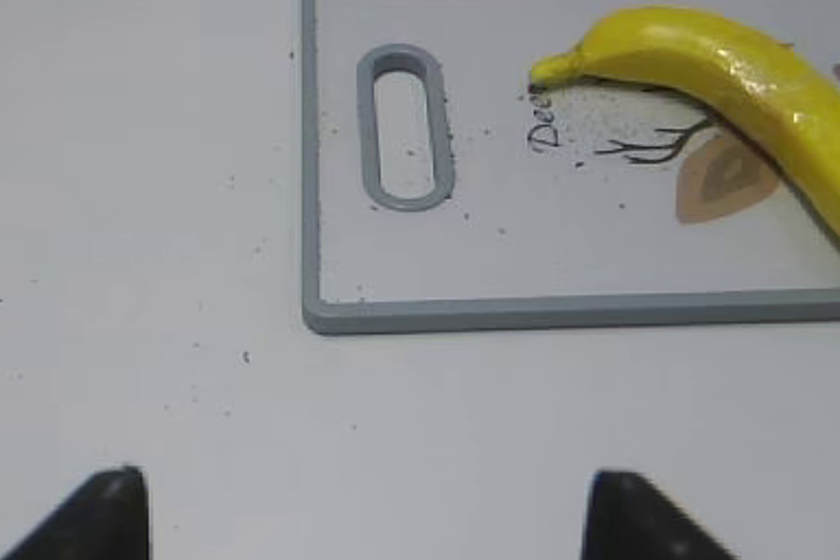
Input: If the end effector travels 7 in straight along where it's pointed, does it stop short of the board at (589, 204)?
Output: Yep.
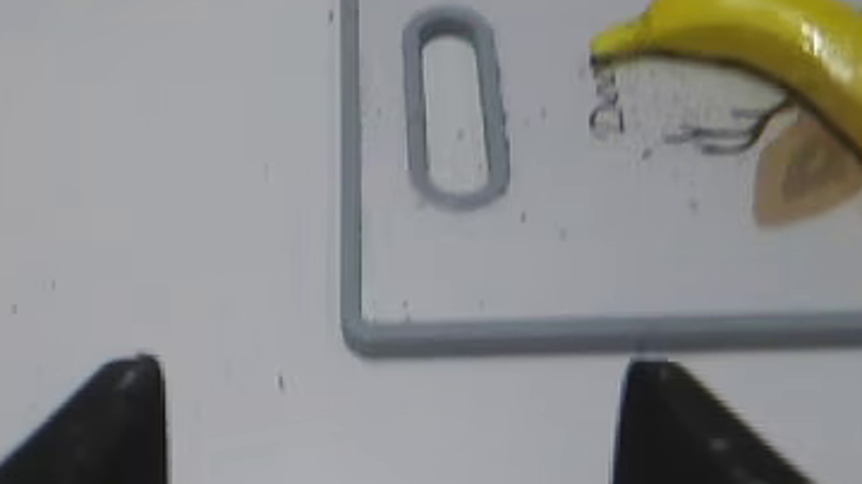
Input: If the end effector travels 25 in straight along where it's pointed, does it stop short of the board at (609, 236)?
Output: Nope.
